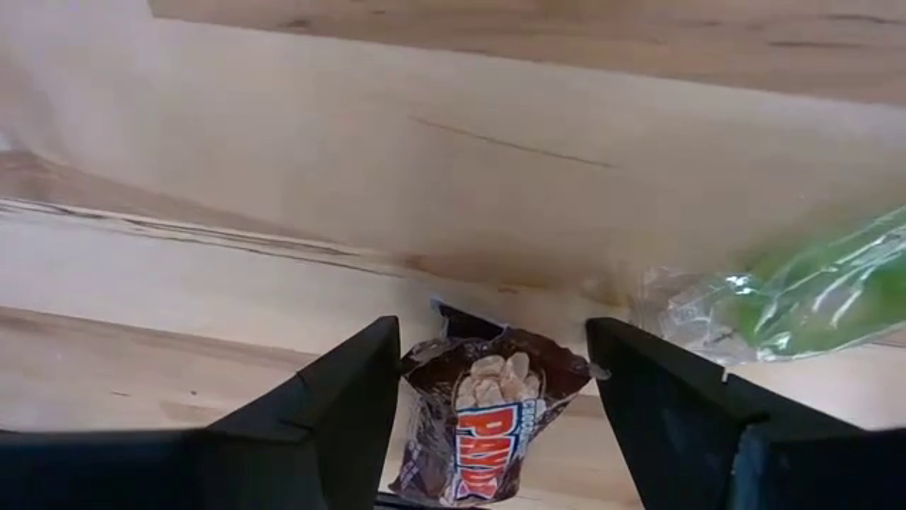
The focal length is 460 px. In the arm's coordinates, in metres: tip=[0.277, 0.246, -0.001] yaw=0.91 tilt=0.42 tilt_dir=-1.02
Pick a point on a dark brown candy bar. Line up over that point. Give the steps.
Dark brown candy bar: pixel (489, 411)
Going straight down, the gripper lands at: (506, 334)
Gap right in the picture ≈ -0.002 m
Gap up in the picture ≈ 0.006 m, after correcting for the viewing angle (in raw pixels, the point is below the landing spot)
Picture right, in the arm's axes = (cos(yaw), sin(yaw)) = (cos(0.91), sin(0.91)) = (0.614, 0.790)
Picture up, in the arm's axes = (-sin(yaw), cos(yaw)) = (-0.790, 0.614)
Move = gap right × picture right + gap up × picture up = -0.002 × (0.614, 0.790) + 0.006 × (-0.790, 0.614) = (-0.006, 0.002) m
Goal = tip + move = (0.277, 0.246) + (-0.006, 0.002) = (0.271, 0.248) m
Length of the move = √((-0.006)² + 0.002²) = 0.006 m
Lined up before the move (within 0.02 m)? 0.006 < 0.02, so yes
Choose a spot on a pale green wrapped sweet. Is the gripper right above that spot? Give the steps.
Pale green wrapped sweet: pixel (793, 298)
Going straight down, the gripper lands at: (506, 334)
Gap right in the picture ≈ 0.058 m
Gap up in the picture ≈ 0.016 m
Picture right, in the arm's axes = (cos(yaw), sin(yaw)) = (cos(0.91), sin(0.91)) = (0.614, 0.790)
Picture up, in the arm's axes = (-sin(yaw), cos(yaw)) = (-0.790, 0.614)
Move = gap right × picture right + gap up × picture up = 0.058 × (0.614, 0.790) + 0.016 × (-0.790, 0.614) = (0.023, 0.056) m
Goal = tip + move = (0.277, 0.246) + (0.023, 0.056) = (0.300, 0.302) m
Length of the move = √(0.023² + 0.056²) = 0.061 m
Lined up (within 0.02 m)? 0.061 ≥ 0.02, so no
